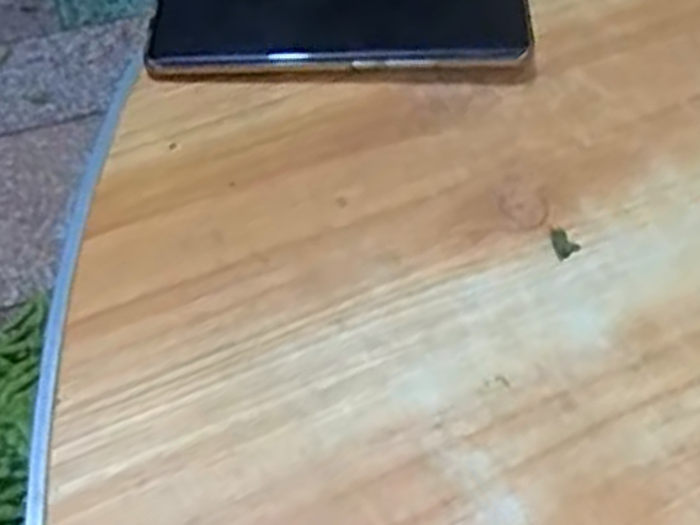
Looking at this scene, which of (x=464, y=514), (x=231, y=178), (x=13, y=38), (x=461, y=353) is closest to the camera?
(x=464, y=514)

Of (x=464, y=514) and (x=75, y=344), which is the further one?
(x=75, y=344)

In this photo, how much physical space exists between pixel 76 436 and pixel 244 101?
157 mm

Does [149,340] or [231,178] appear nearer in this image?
[149,340]

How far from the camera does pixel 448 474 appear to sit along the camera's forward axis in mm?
306

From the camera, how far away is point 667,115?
0.40 meters

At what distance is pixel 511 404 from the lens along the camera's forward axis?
12.64 inches

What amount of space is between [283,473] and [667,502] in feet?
0.40

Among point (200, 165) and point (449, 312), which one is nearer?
point (449, 312)

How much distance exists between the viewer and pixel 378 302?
344 millimetres

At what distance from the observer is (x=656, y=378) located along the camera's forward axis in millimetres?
326

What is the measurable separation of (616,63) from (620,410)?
16.8 cm

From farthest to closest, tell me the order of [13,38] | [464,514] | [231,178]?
1. [13,38]
2. [231,178]
3. [464,514]

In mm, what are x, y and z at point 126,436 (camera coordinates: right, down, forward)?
(-72, 56, 316)

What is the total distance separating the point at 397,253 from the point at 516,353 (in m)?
0.06

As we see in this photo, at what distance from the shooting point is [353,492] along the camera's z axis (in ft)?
1.00

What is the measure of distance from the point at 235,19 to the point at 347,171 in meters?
0.10

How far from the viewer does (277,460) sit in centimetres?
31.0

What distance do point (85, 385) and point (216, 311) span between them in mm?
51

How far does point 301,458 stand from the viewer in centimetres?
31.1

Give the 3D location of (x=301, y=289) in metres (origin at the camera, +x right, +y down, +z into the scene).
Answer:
(-0.018, 0.010, 0.348)

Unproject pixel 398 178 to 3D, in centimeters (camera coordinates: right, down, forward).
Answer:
(1.9, -3.3, 37.6)

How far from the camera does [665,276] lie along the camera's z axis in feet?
1.14
